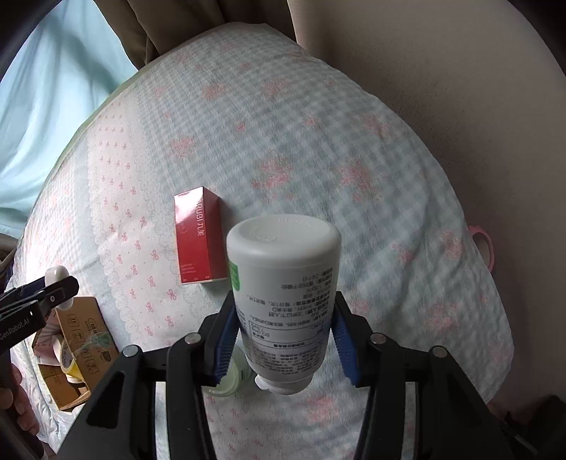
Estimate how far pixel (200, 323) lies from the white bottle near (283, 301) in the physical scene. Approximately 0.217 metres
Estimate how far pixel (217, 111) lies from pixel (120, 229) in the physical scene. Approximately 0.245 metres
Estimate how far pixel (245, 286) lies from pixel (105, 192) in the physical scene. Approximately 0.400 metres
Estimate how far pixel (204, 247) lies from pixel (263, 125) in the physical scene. Approximately 0.178 metres
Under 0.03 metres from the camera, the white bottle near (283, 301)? No
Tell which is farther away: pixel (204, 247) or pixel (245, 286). Pixel (204, 247)
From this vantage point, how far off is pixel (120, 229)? Approximately 0.280 metres
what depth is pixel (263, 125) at Approximately 0.261 metres
